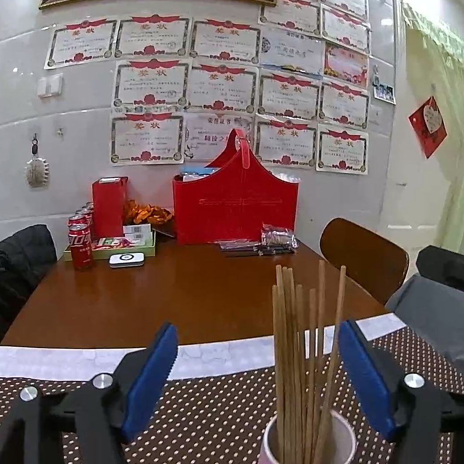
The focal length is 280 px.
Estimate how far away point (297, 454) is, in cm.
20.3
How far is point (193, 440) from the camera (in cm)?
27.3
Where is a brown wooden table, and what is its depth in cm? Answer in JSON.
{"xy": [187, 295], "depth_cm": 59.0}
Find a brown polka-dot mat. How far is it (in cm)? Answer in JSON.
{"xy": [187, 439], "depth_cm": 27.5}
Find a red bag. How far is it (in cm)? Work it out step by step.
Position in the image: (236, 205)
Edges: (172, 190), (298, 183)
Size in pixels = √((298 - 172)² + (190 - 183)²) = 126 px
Physical size ≈ 41.5 cm
Depth = focal length × physical size / size in pixels = 280 × 41.5 / 126 = 92.2 cm
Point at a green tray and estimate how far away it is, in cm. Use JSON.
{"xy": [111, 248], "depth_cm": 72.5}
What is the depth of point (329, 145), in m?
1.110
